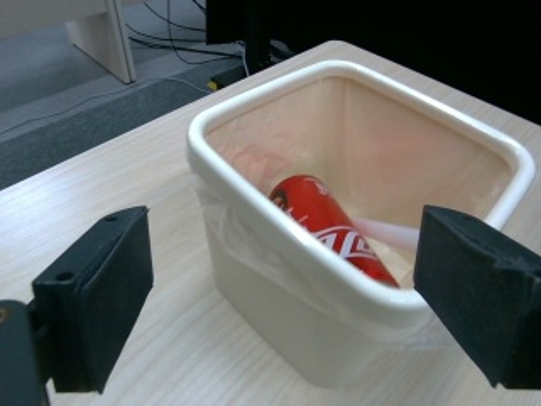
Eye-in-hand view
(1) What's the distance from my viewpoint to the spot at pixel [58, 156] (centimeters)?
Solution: around 132.7cm
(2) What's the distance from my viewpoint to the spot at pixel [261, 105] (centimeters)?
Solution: around 24.5cm
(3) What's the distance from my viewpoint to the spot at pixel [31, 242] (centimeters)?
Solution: around 32.1cm
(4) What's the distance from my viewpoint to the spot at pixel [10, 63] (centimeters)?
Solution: around 172.6cm
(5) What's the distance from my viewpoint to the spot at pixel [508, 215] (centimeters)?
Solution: around 18.6cm
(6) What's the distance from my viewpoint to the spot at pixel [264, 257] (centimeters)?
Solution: around 19.0cm
